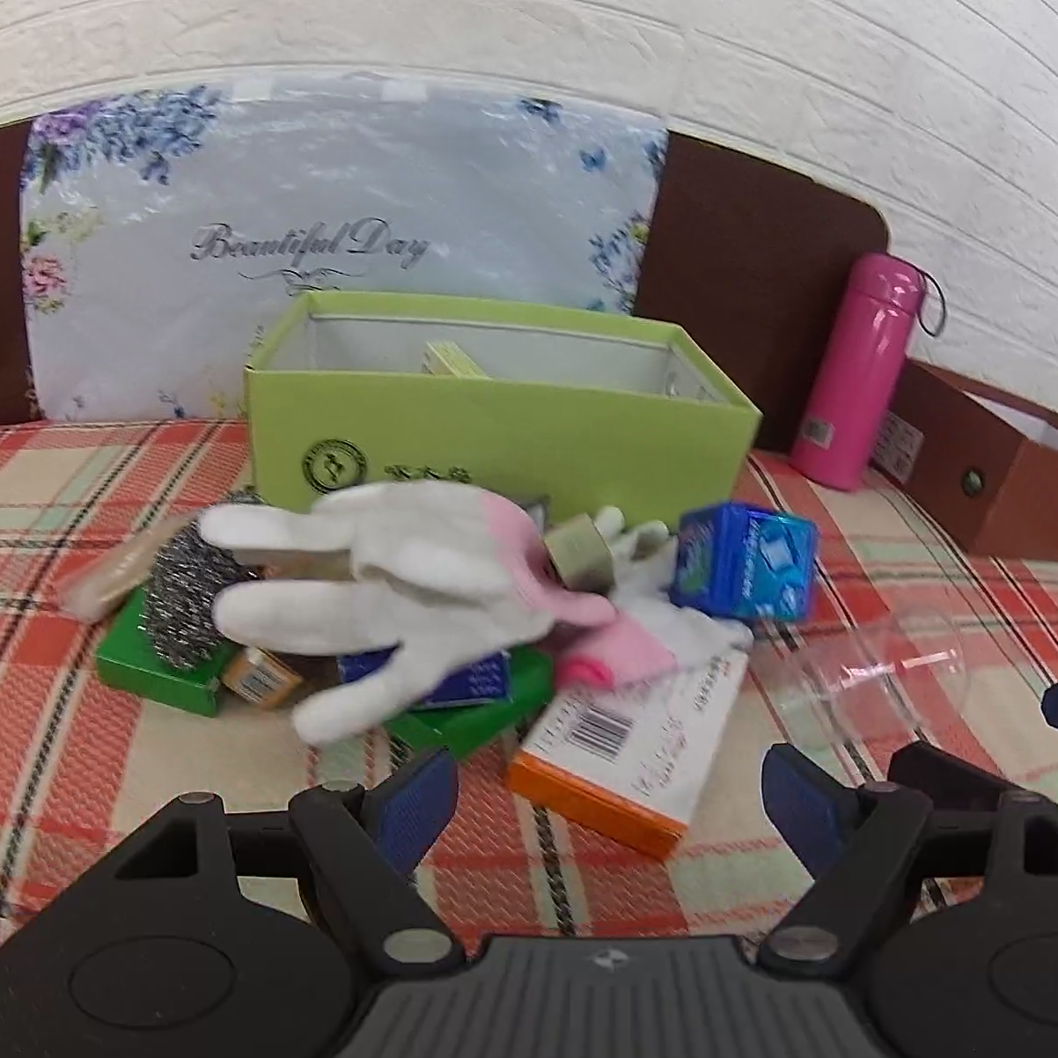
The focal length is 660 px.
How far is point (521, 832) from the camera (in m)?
0.224
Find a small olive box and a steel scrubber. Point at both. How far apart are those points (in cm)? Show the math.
Small olive box: at (579, 555), depth ≈ 27.9 cm
Steel scrubber: at (187, 591), depth ≈ 21.1 cm
Offset across the image ≈ 14.7 cm
Depth offset = 27.9 - 21.1 = 6.8 cm
Total distance = √(offset across the image² + depth offset²) = √(14.7² + 6.8²) = 16.2 cm
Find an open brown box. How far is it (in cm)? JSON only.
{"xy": [1024, 476], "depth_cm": 43.9}
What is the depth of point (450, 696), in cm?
21.3
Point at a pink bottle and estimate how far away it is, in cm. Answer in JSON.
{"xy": [861, 371], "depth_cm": 47.2}
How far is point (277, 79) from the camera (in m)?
0.296
